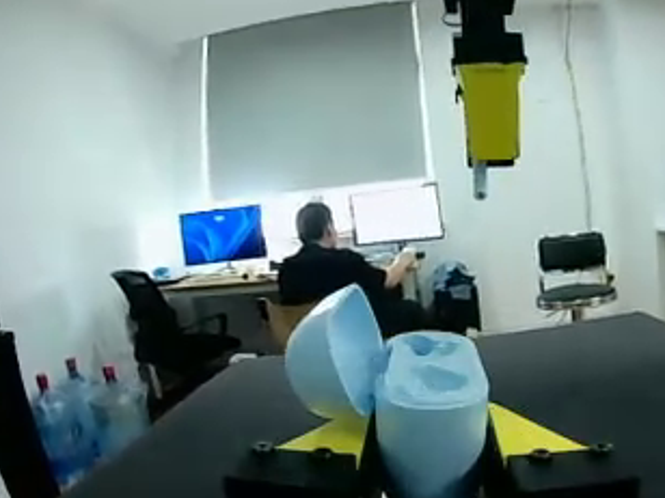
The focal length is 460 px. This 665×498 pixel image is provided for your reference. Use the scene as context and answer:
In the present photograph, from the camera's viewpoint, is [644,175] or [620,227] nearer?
[644,175]

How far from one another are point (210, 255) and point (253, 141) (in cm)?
83.9

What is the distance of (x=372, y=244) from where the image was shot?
271.5cm

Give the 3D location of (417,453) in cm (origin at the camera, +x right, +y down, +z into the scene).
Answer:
(1.7, 4.5, 9.1)

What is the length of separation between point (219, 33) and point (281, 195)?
1.40m

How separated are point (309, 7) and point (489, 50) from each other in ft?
10.41

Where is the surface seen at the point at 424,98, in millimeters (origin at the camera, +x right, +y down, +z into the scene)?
(577, -994, 2826)

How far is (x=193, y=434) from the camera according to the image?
0.45 meters

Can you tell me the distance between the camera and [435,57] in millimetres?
2802

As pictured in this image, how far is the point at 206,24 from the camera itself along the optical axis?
294.0 centimetres

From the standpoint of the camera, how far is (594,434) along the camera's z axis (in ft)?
1.00

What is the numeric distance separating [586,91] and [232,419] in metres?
3.02

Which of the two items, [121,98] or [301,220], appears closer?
[301,220]

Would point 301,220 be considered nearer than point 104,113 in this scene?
Yes

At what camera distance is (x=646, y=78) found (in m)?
2.23

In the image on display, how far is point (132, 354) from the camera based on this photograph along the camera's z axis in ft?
8.58

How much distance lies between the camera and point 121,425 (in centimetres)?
169.4

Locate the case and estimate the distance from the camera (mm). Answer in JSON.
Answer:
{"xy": [424, 425], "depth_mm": 89}
